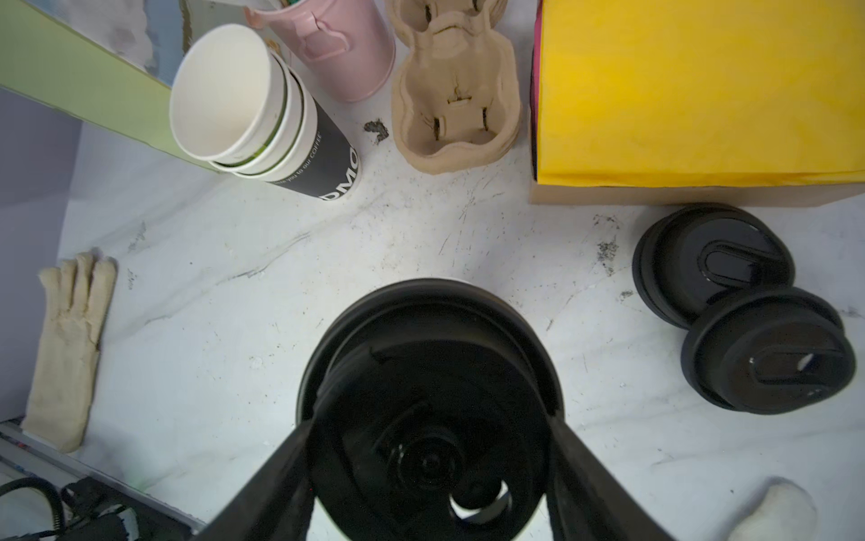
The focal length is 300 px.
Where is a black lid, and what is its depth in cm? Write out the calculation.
Position in the image: (767, 352)
Edges: (744, 291), (784, 411)
Apparent size = √((784 − 744)² + (411 − 291)²) = 126 px
True size ≈ 8.1 cm
Distance from the camera = focal length × true size / apparent size = 300 × 8.1 / 126 = 19.3 cm
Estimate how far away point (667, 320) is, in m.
0.238
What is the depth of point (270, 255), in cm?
35.6
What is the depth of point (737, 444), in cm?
22.3
